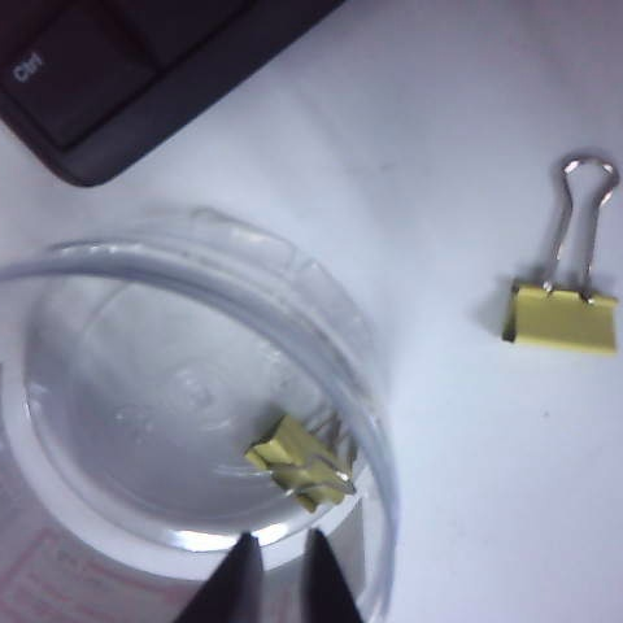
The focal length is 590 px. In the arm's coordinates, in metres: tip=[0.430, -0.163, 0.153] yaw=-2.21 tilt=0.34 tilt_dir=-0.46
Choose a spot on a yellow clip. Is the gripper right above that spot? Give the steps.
Yellow clip: pixel (301, 464)
Spot straight below the gripper: (326, 407)
Gap right in the image ≈ -0.006 m
Gap up in the image ≈ -0.014 m
Image right, in the arm's axes = (cos(yaw), sin(yaw)) = (cos(-2.21), sin(-2.21)) = (-0.597, -0.803)
Image up, in the arm's axes = (-sin(yaw), cos(yaw)) = (0.803, -0.597)
Move = gap right * image right + gap up * image up = -0.006 * (-0.597, -0.803) + (-0.014) * (0.803, -0.597) = (-0.008, 0.013) m
Target = tip + move = (0.430, -0.163) + (-0.008, 0.013) = (0.422, -0.150) m
Length of the move = sqrt((-0.008)^2 + 0.013^2) = 0.015 m
Lined up (within 0.02 m)? 0.015 < 0.02, so yes
